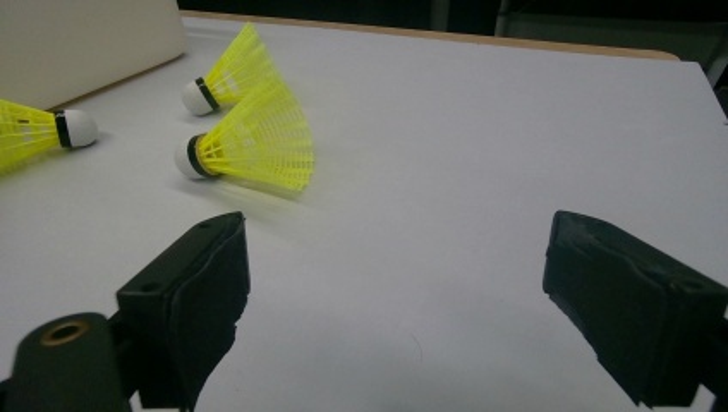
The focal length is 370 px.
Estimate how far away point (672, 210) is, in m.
0.20
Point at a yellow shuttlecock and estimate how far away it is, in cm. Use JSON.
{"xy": [256, 150], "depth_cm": 20.9}
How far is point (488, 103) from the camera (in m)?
0.30
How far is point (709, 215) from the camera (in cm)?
19.3
